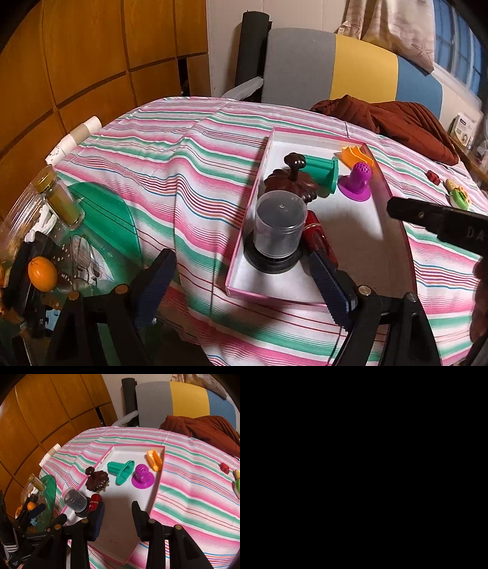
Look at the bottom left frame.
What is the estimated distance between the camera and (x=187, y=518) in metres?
0.13

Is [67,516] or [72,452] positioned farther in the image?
[72,452]

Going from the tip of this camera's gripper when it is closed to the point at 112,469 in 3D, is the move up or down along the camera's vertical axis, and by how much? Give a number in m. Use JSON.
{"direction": "up", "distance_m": 0.061}

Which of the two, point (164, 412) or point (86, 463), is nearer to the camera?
point (86, 463)

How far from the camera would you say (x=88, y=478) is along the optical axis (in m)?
0.24

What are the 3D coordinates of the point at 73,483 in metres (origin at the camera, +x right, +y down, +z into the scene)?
(-0.153, 0.019, 0.295)

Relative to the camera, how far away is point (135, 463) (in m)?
0.27

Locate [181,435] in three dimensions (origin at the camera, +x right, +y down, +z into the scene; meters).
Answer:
(0.274, -0.185, 0.297)

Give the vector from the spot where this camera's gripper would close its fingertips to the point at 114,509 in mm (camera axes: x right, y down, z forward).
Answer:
(-8, 31, 63)

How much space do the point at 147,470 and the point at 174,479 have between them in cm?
7.7

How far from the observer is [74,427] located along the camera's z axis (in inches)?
30.50

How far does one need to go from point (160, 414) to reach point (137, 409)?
0.31 metres

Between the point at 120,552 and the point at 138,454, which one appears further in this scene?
the point at 138,454

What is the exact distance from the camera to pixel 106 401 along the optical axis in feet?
3.13

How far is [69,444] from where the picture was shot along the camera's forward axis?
61.4 cm

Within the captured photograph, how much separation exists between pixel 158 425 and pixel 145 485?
2.779ft

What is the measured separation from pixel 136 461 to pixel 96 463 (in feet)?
0.40

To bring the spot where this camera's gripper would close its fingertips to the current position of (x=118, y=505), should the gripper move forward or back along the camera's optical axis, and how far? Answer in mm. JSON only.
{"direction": "forward", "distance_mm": 67}

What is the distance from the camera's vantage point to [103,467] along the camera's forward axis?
0.973ft

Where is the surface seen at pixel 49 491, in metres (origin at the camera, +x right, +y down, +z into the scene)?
(-0.291, 0.054, 0.314)

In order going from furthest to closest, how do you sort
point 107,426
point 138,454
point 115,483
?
point 107,426, point 138,454, point 115,483

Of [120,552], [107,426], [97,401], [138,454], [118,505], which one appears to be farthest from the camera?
[107,426]

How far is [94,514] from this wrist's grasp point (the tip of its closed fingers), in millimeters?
49

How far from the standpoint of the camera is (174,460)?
229 mm

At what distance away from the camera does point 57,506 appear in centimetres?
24.5

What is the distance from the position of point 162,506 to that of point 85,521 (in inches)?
5.97

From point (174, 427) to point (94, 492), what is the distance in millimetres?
431
